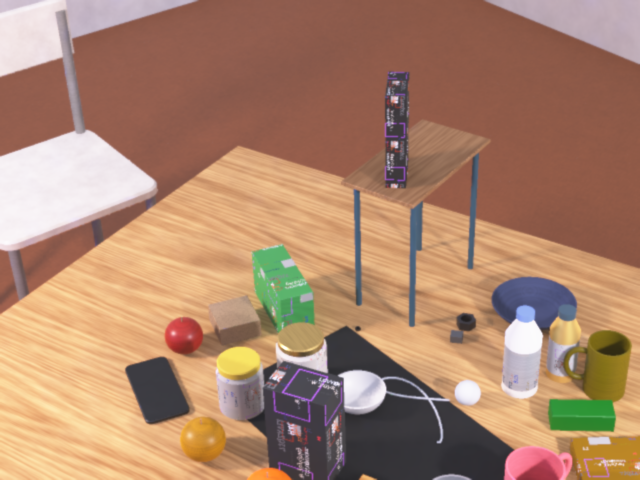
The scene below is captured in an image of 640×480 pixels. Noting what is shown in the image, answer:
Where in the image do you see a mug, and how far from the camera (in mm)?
[603, 365], 1874 mm

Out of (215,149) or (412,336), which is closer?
(412,336)

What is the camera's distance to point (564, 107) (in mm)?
4176

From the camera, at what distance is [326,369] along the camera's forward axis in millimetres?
1935

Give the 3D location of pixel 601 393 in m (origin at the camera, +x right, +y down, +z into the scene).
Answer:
(0.474, 0.258, 1.907)

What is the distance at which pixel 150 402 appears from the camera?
76.52 inches

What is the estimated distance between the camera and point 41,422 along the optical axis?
6.310 ft

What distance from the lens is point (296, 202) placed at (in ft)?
8.135

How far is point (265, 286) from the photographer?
2111 mm

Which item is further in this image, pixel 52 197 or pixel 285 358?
pixel 52 197

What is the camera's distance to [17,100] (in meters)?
4.376

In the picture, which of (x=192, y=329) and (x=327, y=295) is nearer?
(x=192, y=329)

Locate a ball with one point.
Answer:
(467, 392)

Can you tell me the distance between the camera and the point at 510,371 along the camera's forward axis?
6.269 ft

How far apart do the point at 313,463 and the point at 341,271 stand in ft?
1.921

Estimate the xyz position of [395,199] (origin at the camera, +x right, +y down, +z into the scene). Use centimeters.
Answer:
(12.9, -6.9, 194.3)

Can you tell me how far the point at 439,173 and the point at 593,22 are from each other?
2.817 meters

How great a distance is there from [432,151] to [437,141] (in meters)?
0.039

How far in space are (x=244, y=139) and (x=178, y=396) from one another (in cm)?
219.5
